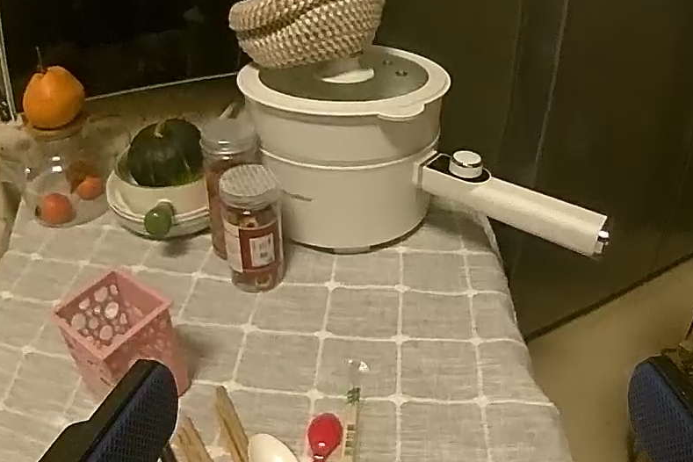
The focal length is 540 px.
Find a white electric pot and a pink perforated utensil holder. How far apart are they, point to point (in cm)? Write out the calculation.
White electric pot: pixel (346, 132), depth: about 50.5 cm
Pink perforated utensil holder: pixel (102, 326), depth: about 38.9 cm
Difference across the image: about 25.7 cm
Depth difference = 50.5 - 38.9 = 11.6 cm
Total distance = sqrt(difference across the image^2 + depth difference^2) = sqrt(25.7^2 + 11.6^2) = 28.2 cm
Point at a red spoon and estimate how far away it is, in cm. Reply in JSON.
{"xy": [326, 433], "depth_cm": 39.4}
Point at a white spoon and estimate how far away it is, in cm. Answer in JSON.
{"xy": [272, 460], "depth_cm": 35.5}
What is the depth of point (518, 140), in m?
0.691
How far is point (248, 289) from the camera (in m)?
0.530
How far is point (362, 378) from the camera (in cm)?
45.0
